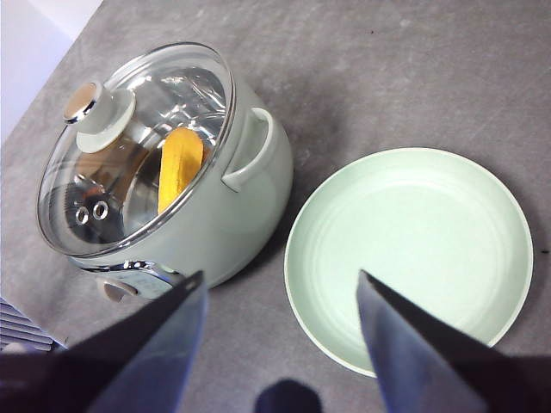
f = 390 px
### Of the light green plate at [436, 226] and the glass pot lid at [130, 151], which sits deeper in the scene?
the glass pot lid

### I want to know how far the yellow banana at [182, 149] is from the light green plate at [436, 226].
roughly 10.4 in

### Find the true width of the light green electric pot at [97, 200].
roughly 8.7 in

